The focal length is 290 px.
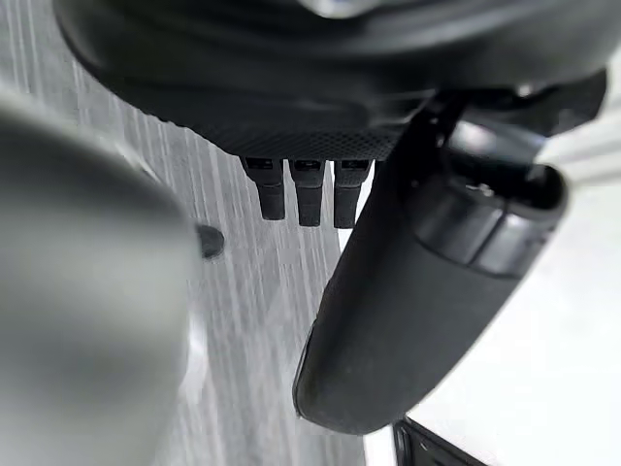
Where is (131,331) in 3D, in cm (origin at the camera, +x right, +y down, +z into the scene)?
(-9.1, 4.0, 13.6)

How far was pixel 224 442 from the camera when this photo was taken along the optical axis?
22.67 inches

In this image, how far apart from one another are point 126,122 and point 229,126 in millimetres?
587

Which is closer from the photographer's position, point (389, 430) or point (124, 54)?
point (124, 54)

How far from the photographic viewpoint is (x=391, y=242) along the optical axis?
0.145 feet

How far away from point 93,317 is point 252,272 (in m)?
0.505

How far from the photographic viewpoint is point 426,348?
52 mm

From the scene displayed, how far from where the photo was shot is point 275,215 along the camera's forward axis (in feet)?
0.496

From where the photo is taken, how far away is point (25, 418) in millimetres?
116

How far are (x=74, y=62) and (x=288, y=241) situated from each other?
0.487 metres

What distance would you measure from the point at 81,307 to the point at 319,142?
0.373 feet

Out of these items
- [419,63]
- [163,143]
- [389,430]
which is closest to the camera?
[419,63]

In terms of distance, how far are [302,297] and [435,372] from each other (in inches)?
24.82

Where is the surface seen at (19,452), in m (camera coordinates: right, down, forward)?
(-0.126, 0.085, 0.112)

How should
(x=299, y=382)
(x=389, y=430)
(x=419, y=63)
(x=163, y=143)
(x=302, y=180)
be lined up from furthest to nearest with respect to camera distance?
(x=389, y=430) > (x=163, y=143) > (x=302, y=180) > (x=299, y=382) > (x=419, y=63)

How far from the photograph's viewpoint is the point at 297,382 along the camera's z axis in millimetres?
70

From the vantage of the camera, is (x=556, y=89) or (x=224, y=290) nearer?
(x=556, y=89)

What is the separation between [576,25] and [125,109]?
0.648m

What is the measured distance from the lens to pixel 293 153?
84mm

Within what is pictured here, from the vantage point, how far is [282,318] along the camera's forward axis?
25.51 inches

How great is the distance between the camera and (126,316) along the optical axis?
13.6 cm

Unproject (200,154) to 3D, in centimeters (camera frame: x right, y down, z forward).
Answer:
(-24.6, -18.3, 57.0)
